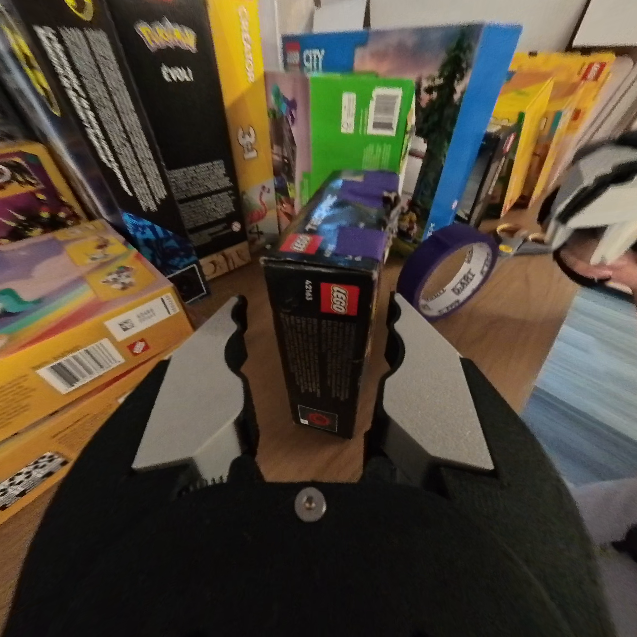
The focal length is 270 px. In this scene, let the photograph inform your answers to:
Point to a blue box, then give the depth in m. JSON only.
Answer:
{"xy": [465, 138], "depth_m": 0.275}

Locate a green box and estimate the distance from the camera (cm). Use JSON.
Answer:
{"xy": [358, 127], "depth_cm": 24.4}

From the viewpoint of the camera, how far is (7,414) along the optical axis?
139 mm

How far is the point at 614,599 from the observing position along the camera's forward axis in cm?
17.1

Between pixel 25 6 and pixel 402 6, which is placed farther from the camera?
pixel 402 6

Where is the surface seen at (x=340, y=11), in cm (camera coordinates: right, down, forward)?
(3.7, -52.8, 46.0)

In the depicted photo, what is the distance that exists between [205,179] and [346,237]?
0.222 metres

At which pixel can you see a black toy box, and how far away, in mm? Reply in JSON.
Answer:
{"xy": [320, 330], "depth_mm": 119}

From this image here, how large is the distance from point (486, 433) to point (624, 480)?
0.269 metres

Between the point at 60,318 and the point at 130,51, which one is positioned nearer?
the point at 60,318

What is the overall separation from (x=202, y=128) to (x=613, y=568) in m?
0.457

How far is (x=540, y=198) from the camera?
527mm

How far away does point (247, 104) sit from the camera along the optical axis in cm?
27.4

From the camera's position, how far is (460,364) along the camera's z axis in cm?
8.7

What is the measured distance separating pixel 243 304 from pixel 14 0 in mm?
190

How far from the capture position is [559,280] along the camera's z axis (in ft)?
1.093

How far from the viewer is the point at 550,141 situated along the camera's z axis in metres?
0.375

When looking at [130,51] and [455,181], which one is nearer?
[130,51]

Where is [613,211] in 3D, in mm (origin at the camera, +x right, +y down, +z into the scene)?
(165, -60, 149)

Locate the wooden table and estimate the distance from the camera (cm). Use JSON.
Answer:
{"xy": [482, 310], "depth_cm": 29.4}

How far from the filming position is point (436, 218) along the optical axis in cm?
32.7
